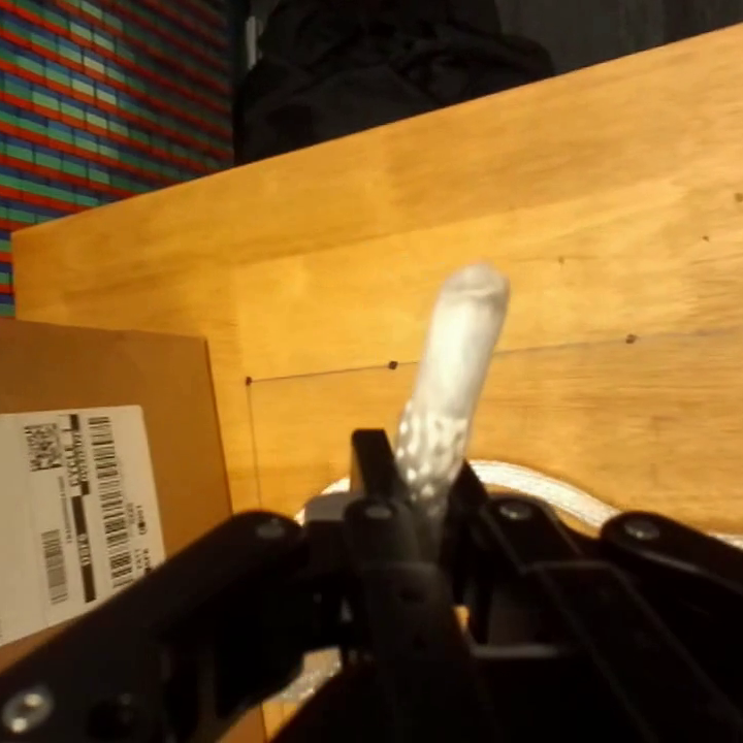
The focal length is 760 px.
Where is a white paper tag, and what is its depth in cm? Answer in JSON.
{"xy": [36, 524], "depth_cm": 35.6}
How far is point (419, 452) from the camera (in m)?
0.145
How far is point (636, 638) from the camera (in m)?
0.090
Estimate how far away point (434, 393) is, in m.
0.141
